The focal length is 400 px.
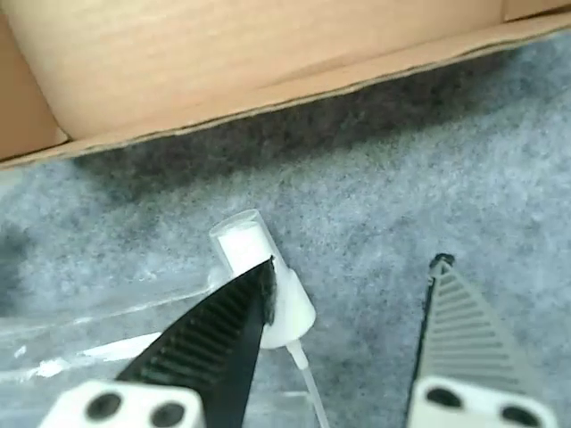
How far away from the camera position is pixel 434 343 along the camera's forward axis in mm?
90

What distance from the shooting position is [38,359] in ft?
0.52

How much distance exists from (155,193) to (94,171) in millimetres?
21

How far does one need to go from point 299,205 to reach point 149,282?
0.06 metres

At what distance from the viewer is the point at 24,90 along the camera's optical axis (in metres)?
0.12

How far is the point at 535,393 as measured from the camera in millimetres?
75

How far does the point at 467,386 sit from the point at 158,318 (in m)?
0.11

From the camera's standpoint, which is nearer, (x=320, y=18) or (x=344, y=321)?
(x=320, y=18)

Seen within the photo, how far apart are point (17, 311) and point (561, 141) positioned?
0.641 feet

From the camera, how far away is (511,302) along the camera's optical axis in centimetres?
14.0

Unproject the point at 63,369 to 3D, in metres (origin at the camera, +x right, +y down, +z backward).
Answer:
(-0.087, 0.062, -0.160)

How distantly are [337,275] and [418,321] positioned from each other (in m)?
0.03

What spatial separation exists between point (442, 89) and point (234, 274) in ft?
0.27

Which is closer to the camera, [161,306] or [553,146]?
[553,146]

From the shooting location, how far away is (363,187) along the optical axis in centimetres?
12.9

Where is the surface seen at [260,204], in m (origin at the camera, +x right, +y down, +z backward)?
(-0.008, -0.003, -0.133)

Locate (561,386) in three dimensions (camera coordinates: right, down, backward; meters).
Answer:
(0.105, 0.065, -0.152)

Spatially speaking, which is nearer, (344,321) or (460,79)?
(460,79)

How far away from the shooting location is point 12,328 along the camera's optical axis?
155 mm

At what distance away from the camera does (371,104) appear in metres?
0.12

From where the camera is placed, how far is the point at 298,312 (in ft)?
0.40
